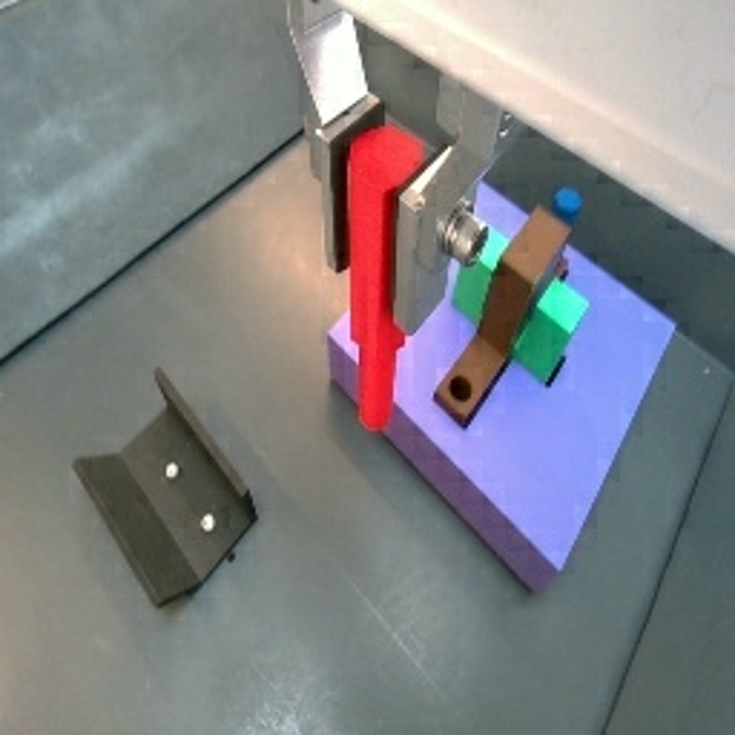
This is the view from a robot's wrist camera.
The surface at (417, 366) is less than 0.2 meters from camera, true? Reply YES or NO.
NO
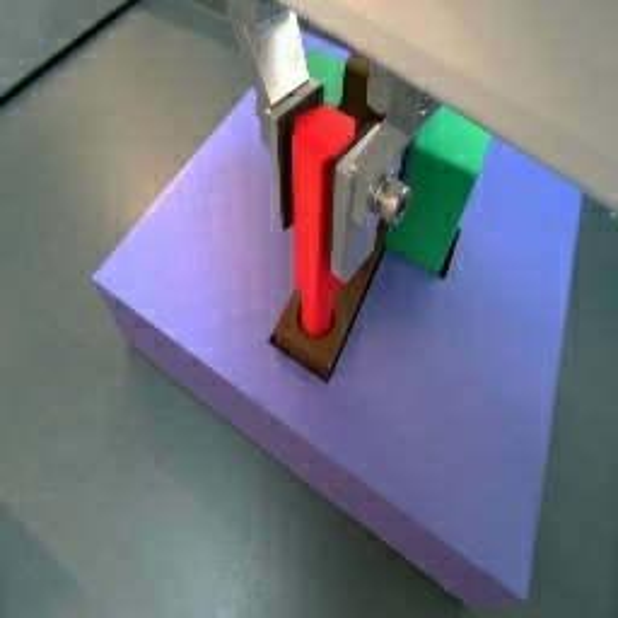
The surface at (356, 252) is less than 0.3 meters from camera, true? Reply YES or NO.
YES
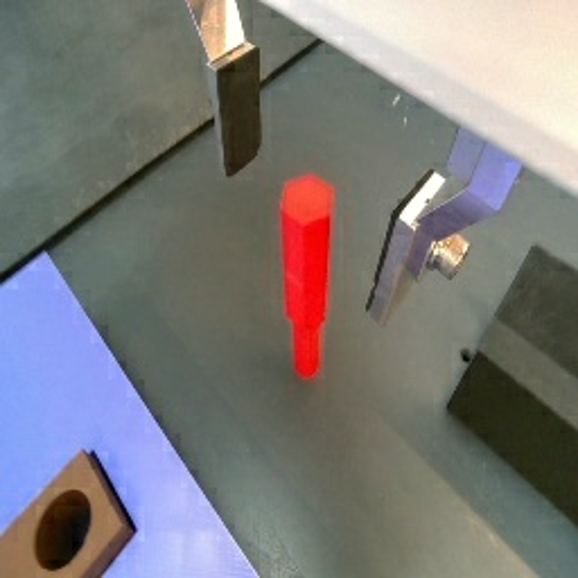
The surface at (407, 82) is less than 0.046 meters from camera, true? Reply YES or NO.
NO
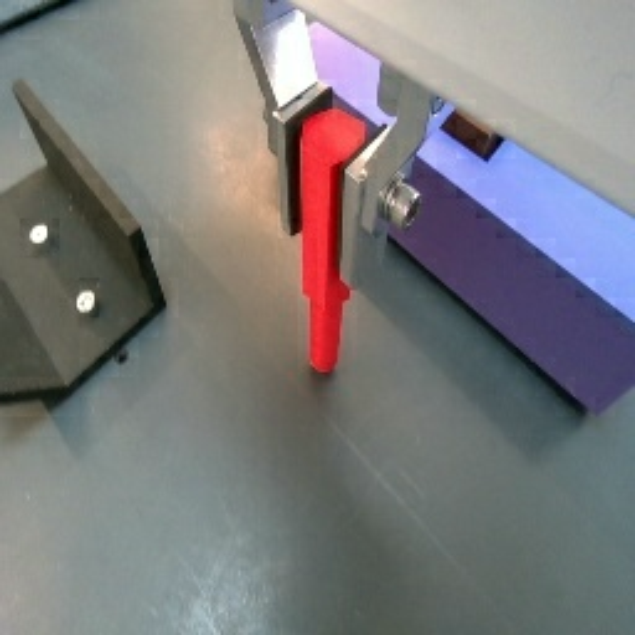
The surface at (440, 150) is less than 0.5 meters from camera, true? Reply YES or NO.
YES
